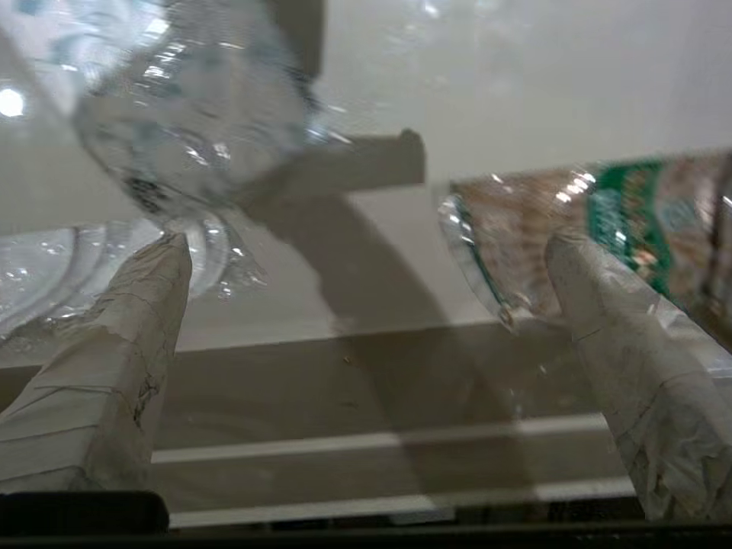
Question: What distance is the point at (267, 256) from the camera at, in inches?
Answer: approx. 18.2 inches

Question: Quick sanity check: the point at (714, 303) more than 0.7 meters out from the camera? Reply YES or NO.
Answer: NO

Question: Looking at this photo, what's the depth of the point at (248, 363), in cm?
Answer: approx. 49.7 centimeters

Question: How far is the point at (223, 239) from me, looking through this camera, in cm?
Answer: approx. 45.2 centimeters

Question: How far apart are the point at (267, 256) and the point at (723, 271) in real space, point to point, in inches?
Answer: approx. 16.6 inches

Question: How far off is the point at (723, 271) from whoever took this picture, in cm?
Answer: approx. 47.1 centimeters

